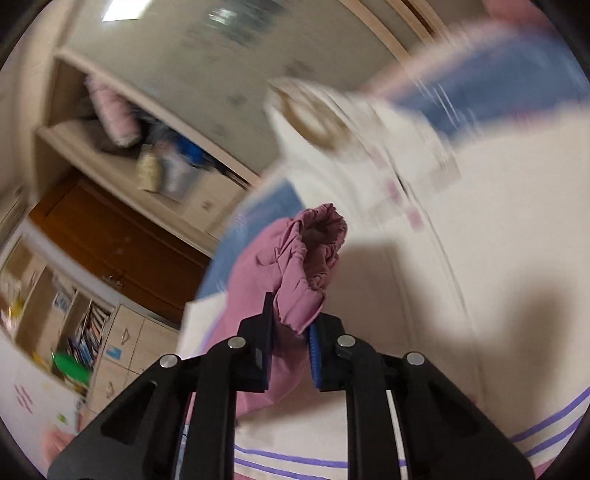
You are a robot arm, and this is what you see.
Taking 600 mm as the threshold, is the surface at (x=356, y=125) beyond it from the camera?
No
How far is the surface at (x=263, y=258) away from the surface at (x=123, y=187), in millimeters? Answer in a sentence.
The distance from the surface at (x=263, y=258) to the surface at (x=123, y=187) is 1329 mm.
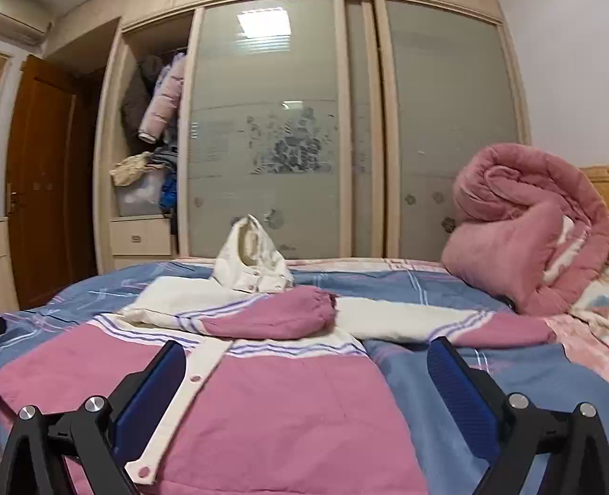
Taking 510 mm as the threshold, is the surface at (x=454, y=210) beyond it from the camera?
Yes
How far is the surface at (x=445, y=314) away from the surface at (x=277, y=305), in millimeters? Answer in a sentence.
The distance from the surface at (x=445, y=314) to the surface at (x=277, y=305) is 345 mm.
